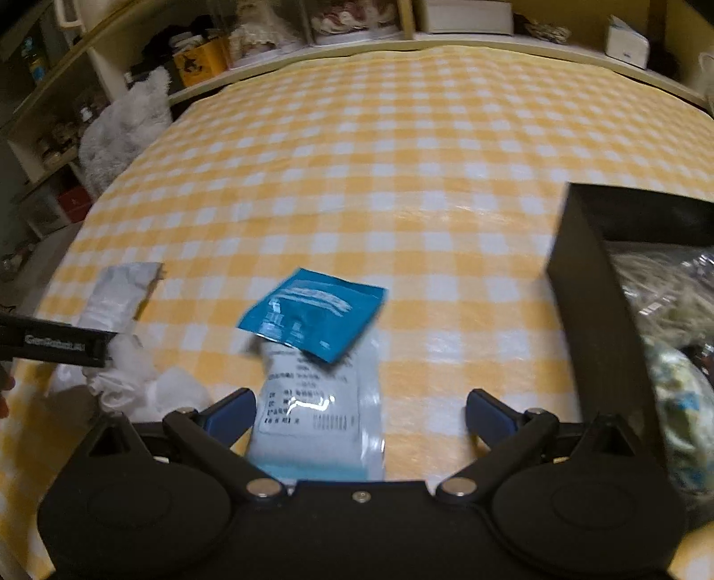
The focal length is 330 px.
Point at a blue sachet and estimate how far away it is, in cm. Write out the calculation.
Location: (312, 312)
Endpoints: (270, 291), (365, 330)
Size in the image = sqrt((365 - 270)**2 + (330 - 291)**2) = 103 px
Actual size ~ 5.9 cm
Distance = focal length * actual size / size in the image = 330 * 5.9 / 103 = 18.9 cm
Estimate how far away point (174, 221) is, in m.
0.264
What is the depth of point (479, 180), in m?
0.239
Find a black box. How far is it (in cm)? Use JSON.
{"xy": [593, 312], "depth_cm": 13.1}
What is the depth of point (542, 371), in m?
0.157
